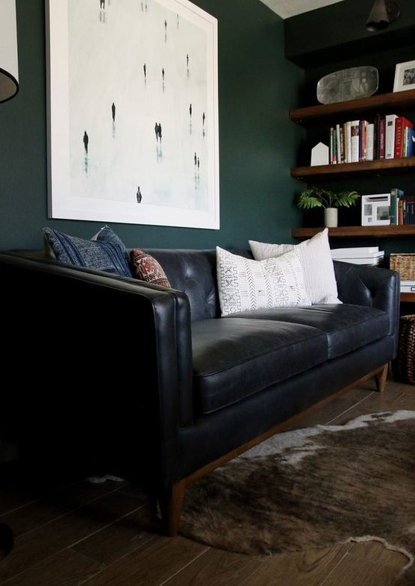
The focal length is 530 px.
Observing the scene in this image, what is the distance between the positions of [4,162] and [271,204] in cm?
234

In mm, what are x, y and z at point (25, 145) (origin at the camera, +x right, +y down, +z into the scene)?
(-783, -634, 2256)

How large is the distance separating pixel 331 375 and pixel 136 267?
3.11 feet

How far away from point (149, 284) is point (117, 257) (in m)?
0.60

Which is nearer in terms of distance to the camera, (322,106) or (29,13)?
(29,13)

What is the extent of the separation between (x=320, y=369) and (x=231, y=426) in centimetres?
69

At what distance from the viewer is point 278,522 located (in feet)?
4.90

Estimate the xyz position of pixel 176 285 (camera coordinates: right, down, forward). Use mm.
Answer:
(-152, -37, 2572)

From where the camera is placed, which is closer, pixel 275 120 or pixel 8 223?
pixel 8 223

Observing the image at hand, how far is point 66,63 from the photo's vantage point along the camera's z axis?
7.85 ft

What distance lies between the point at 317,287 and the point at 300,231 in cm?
139

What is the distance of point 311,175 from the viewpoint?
4.27 metres

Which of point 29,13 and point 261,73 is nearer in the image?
point 29,13

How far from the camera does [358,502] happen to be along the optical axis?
162cm

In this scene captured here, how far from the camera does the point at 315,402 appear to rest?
2.17 metres

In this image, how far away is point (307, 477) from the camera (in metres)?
1.79

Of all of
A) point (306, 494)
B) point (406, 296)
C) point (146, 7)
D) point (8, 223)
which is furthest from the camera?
point (406, 296)

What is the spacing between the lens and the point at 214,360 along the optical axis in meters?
1.59

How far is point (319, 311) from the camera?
2521 millimetres

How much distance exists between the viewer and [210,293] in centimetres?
275

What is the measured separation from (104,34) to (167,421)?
206cm

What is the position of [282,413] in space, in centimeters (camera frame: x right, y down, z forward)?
(27, 44, 192)

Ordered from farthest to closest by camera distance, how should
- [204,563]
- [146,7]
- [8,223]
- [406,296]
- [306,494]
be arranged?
[406,296], [146,7], [8,223], [306,494], [204,563]
